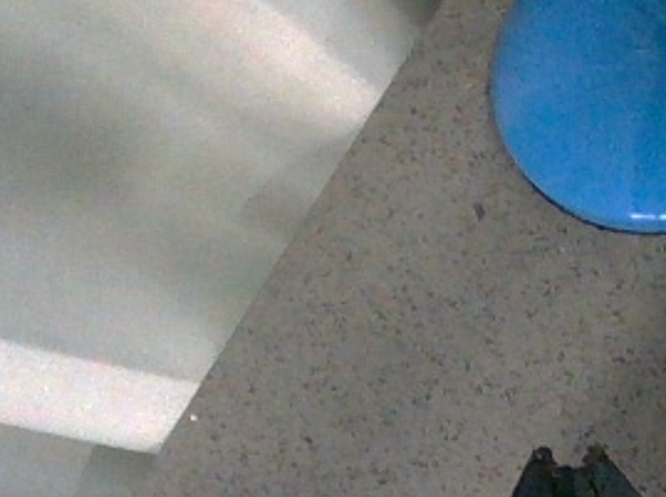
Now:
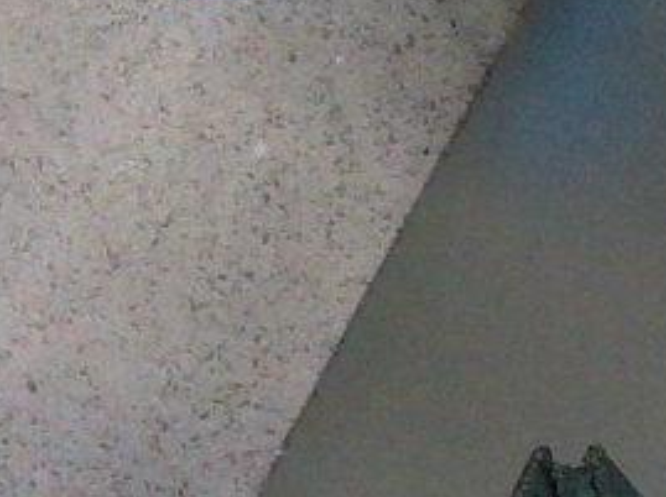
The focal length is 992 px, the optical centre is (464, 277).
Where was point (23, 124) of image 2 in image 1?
[451, 329]
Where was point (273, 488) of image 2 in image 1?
out of view
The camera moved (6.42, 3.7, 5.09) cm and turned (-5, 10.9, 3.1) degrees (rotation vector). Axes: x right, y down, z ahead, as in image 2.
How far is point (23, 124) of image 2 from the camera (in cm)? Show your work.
Match in image 1: (451, 329)
Lens distortion: small
With the camera's turn undone = (451, 329) rotated by (5, -10.9, -3.1) degrees = (260, 248)
Parallax in x = 260 − 23 = 237 px
Pixels from centre = 260 − 464 = -204 px
Depth = (focal length × move right − pixels from centre × move ahead) / parallax = (992 × 6.42 − (-204) × 5.09) / 237 = (6368.64 − (-1038.36)) / 237 = 7407 / 237 = 31.3 cm
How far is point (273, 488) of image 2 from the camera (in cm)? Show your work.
Match in image 1: out of view, so can't triangulate
Depth ≈ 24.1 cm
